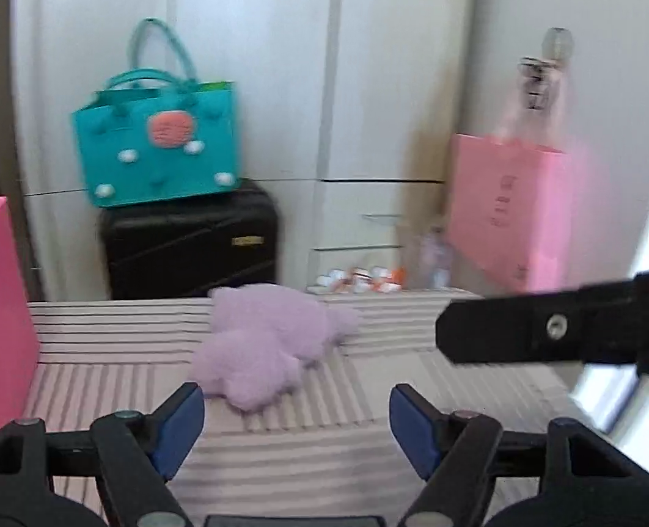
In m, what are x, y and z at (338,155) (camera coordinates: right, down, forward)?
(0.035, -0.263, 1.088)

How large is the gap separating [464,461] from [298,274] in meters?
1.148

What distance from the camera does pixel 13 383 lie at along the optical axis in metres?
0.207

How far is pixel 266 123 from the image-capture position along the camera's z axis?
99.8 centimetres

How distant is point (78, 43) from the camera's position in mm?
779

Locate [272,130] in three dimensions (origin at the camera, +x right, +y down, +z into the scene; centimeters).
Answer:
(-11.5, -30.6, 101.1)

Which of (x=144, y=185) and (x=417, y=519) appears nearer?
(x=417, y=519)

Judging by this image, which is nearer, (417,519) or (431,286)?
(417,519)

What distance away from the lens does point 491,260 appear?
876mm

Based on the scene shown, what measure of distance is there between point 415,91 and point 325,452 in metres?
1.011

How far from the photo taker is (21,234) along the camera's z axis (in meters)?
1.022

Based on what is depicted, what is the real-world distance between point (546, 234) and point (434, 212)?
1.713 feet

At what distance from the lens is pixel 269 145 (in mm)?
1027

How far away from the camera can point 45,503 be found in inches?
2.13

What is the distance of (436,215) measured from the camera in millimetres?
1243

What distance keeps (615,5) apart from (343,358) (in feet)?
2.465

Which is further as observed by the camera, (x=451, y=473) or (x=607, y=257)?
(x=607, y=257)
